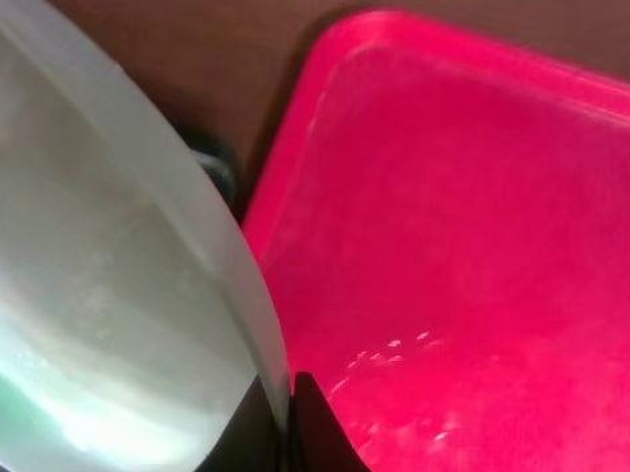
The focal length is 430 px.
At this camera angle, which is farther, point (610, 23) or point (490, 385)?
point (610, 23)

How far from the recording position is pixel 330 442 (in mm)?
63

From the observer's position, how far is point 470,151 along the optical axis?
0.282 metres

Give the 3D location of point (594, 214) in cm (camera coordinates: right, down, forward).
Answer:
(17.5, -1.3, 28.1)

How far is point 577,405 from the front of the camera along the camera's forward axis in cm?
26.3

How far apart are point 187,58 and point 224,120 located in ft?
0.170

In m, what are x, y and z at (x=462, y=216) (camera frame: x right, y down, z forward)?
(0.091, -0.012, 0.275)

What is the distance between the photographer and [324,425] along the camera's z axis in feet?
0.223

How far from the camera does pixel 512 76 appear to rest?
11.39 inches

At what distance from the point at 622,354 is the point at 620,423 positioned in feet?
0.130

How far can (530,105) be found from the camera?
29.0 centimetres

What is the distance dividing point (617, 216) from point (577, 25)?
13.5 centimetres

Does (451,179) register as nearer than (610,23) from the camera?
Yes

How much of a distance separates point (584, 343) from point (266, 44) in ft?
0.906

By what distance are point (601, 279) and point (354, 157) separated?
169 mm

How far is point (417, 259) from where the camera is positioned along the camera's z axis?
10.60 inches

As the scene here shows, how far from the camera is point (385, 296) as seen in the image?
0.265 meters

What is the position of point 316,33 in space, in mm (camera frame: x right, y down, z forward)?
(1, -138, 293)

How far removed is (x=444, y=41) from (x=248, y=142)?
0.473 feet

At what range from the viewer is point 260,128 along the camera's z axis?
28.0 cm
